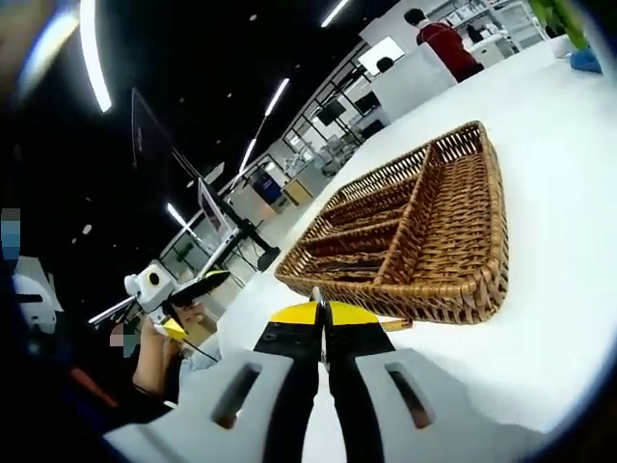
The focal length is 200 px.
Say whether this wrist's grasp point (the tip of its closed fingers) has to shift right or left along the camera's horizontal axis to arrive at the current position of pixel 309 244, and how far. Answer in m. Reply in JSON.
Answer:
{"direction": "left", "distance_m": 0.029}

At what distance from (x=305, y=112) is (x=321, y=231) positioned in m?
5.779

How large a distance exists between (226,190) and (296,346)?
5.822m

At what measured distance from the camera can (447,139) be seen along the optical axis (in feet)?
0.832

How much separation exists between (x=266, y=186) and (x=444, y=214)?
18.297 ft

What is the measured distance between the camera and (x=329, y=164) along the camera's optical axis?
5.251 metres

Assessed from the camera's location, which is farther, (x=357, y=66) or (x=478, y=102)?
(x=357, y=66)

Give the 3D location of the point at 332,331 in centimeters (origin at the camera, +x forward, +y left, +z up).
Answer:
(8.3, -0.6, -5.3)

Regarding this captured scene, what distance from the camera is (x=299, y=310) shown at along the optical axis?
0.339 ft

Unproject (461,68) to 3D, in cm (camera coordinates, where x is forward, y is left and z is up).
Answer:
(117.2, -132.6, 139.0)

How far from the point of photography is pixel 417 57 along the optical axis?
2.226ft

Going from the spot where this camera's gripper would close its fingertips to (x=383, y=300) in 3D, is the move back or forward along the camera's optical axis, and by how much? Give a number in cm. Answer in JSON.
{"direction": "forward", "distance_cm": 3.0}

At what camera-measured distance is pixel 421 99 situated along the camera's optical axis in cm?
81.3

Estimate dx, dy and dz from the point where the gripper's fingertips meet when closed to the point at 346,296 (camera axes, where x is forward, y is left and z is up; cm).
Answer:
(7.4, -1.7, -2.8)

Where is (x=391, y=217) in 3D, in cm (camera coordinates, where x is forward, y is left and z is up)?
(30.3, -11.2, -0.1)

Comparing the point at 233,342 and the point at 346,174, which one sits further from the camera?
the point at 346,174

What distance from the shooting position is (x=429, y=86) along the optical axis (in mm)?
740

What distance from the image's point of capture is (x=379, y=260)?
9.65 inches

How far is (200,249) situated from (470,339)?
19.974 ft

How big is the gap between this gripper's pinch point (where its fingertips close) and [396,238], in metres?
0.089

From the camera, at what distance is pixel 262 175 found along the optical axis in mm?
5445

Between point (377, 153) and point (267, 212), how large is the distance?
5.080 meters

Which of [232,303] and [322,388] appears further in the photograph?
[232,303]

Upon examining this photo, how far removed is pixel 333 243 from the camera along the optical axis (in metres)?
0.322

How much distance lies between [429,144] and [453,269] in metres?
0.211

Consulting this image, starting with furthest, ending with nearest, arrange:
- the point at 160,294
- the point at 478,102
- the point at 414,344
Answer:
the point at 478,102 → the point at 160,294 → the point at 414,344

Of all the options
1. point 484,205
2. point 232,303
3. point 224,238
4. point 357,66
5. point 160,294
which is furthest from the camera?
point 357,66
